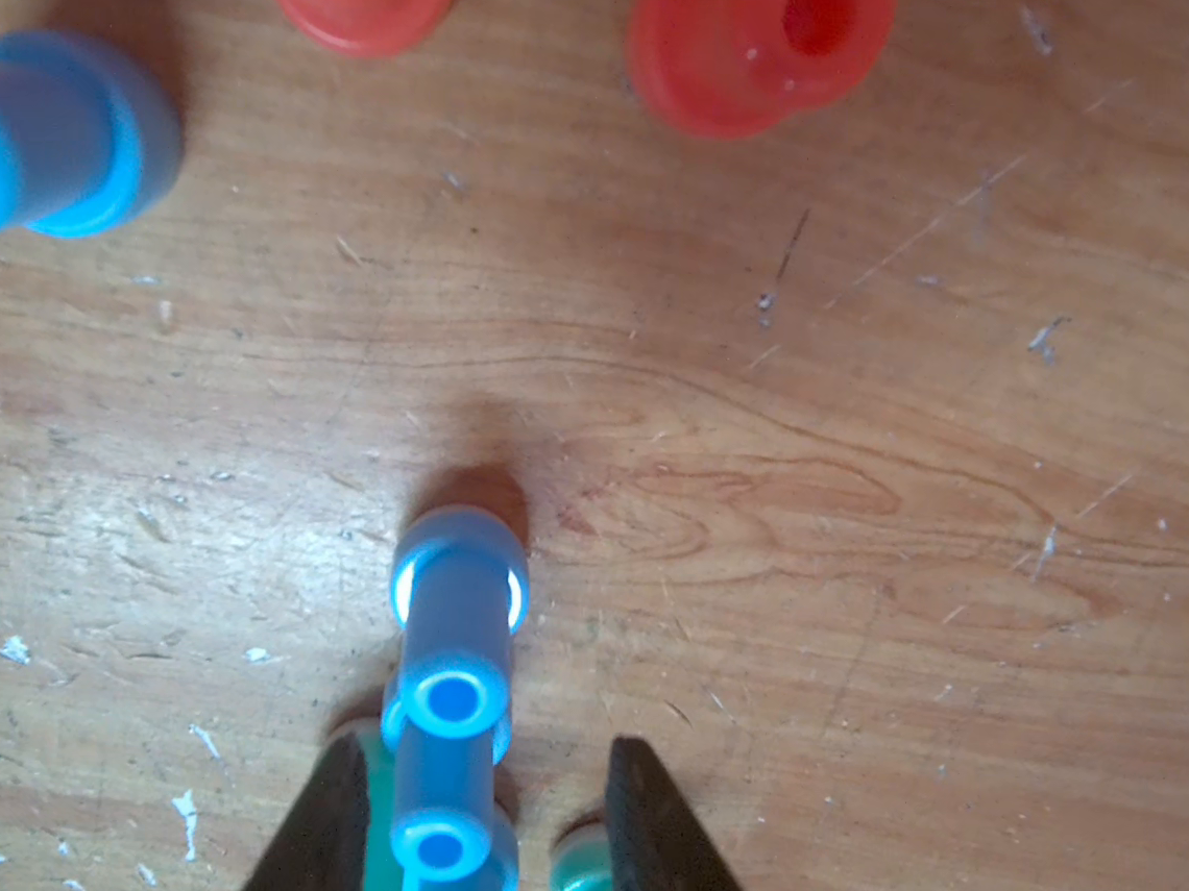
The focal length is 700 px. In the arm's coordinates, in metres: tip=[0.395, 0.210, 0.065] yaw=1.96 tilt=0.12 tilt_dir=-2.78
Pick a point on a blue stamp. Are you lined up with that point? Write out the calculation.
Blue stamp: pixel (454, 814)
Going straight down, the gripper lands at: (496, 700)
Gap right in the image ~ -0.007 m
Gap up in the image ~ -0.023 m
Image right, in the arm's axes = (cos(yaw), sin(yaw)) = (cos(1.96), sin(1.96)) = (-0.379, 0.925)
Image up, in the arm's axes = (-sin(yaw), cos(yaw)) = (-0.925, -0.379)
Move = gap right * image right + gap up * image up = -0.007 * (-0.379, 0.925) + (-0.023) * (-0.925, -0.379) = (0.024, 0.002) m
Goal = tip + move = (0.395, 0.210) + (0.024, 0.002) = (0.419, 0.212) m
Length of the move = sqrt(0.024**2 + 0.002**2) = 0.024 m
Lined up (within 0.02 m)? 0.024 >= 0.02, so no
